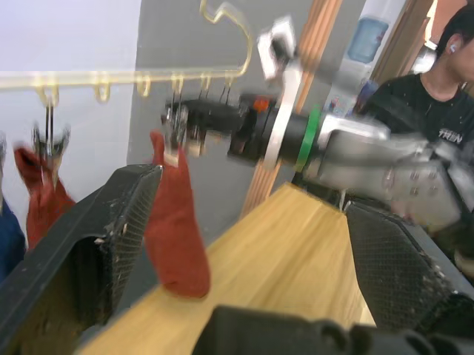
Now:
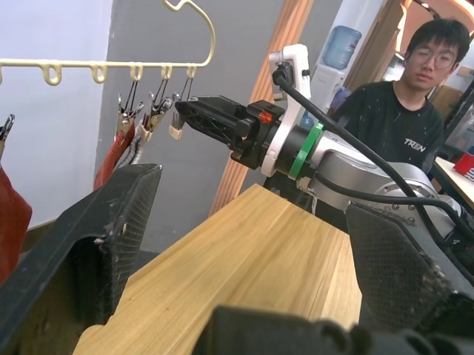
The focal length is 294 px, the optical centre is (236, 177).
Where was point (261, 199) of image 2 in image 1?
[291, 199]
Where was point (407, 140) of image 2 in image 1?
[441, 133]
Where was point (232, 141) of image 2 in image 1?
moved
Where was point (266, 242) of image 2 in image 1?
[300, 243]
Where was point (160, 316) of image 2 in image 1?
[200, 316]
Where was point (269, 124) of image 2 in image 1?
moved
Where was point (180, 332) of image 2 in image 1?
hidden
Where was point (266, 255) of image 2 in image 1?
[301, 256]
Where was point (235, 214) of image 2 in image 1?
[267, 215]
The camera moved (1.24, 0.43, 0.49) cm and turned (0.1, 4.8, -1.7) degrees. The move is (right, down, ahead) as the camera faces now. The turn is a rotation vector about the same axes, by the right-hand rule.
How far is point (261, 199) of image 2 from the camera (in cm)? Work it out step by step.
Match in image 1: (291, 199)
Lens distortion: small
Without the rotation = (291, 199) rotated by (-0.1, -4.8, 1.7) degrees = (265, 200)
Parallax in x = 265 - 261 = 4 px, too small to triangulate
Estimated depth ~ 62.7 cm
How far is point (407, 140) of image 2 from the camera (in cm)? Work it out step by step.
Match in image 1: (441, 133)
Lens distortion: small
Without the rotation = (441, 133) rotated by (-0.1, -4.8, 1.7) degrees = (407, 141)
Parallax in y = 141 - 140 = 1 px, too small to triangulate
Estimated depth ~ 103.3 cm
